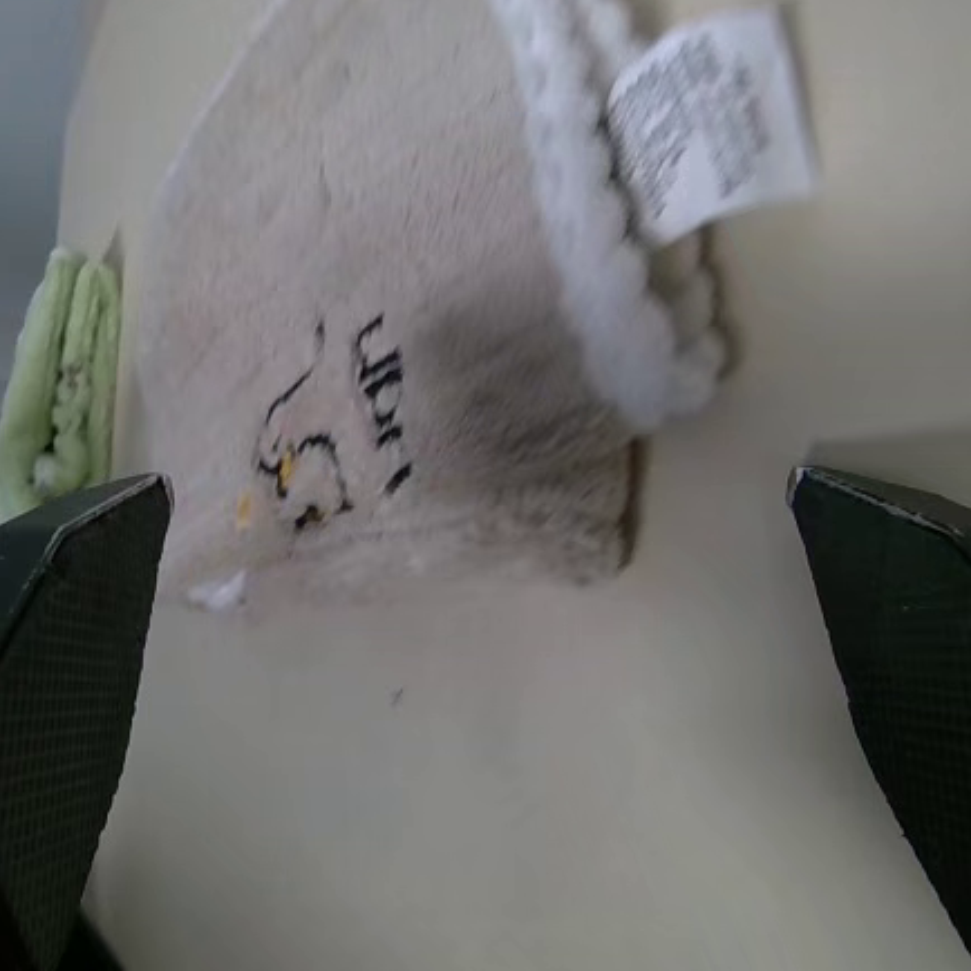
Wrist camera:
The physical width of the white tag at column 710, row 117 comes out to 2.2 cm.
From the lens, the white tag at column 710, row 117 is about 10.7 cm away.
